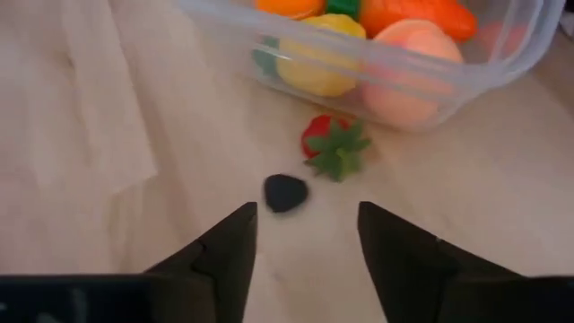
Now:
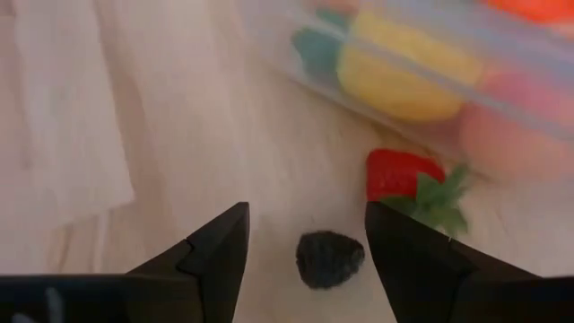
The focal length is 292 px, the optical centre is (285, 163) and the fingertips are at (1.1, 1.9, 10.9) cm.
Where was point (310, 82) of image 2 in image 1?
[268, 83]
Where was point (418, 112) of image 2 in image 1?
[331, 87]
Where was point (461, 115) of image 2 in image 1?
[359, 88]
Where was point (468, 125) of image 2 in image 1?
[366, 94]
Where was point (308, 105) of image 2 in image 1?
[270, 97]
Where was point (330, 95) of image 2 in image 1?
[282, 89]
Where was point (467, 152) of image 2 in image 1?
[372, 110]
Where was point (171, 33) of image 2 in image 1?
[175, 63]
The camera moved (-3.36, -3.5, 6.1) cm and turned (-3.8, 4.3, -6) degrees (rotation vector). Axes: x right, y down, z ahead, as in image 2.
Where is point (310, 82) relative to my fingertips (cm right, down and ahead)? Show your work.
Same point in image 1: (268, 83)
Lens distortion: small
Corrected for the turn = (268, 83) rotated by (3.8, -4.3, 6) degrees = (255, 59)
Disparity in x = 255 − 310 = -55 px
Pixels from centre = 255 − 285 = -30 px
Depth = (focal length × move right − pixels from centre × move ahead) / disparity = (292 × (-3.36) − (-30) × 6.1) / (-55) = (-981.12 − (-183)) / (-55) = -798.12 / (-55) = 14.5 cm
Right of the camera = (x − centre x) × depth / focal length = (310 − 285) × 14.5 / 292 = 1.2 cm
Down from the camera = (y − centre y) × depth / focal length = (82 − 163) × 14.5 / 292 = -4.0 cm
From the fingertips = (right, down, depth) − fingertips = (1.2, -4.0, 14.5) − (1.1, 1.9, 10.9) = (0.1, -5.9, 3.6) cm
Between the fingers? no
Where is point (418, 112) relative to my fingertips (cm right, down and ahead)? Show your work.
Same point in image 1: (331, 87)
Lens distortion: small
Corrected for the turn = (331, 87) rotated by (3.8, -4.3, 6) degrees = (318, 71)
Disparity in x = 318 − 418 = -100 px
Pixels from centre = 318 − 285 = 33 px
Depth = (focal length × move right − pixels from centre × move ahead) / disparity = (292 × (-3.36) − 33 × 6.1) / (-100) = (-981.12 − 201.3) / (-100) = -1182.42 / (-100) = 11.8 cm
Right of the camera = (x − centre x) × depth / focal length = (418 − 285) × 11.8 / 292 = 5.4 cm
Down from the camera = (y − centre y) × depth / focal length = (112 − 163) × 11.8 / 292 = -2.1 cm
From the fingertips = (right, down, depth) − fingertips = (5.4, -2.1, 11.8) − (1.1, 1.9, 10.9) = (4.3, -4.0, 0.9) cm
Between the fingers? no
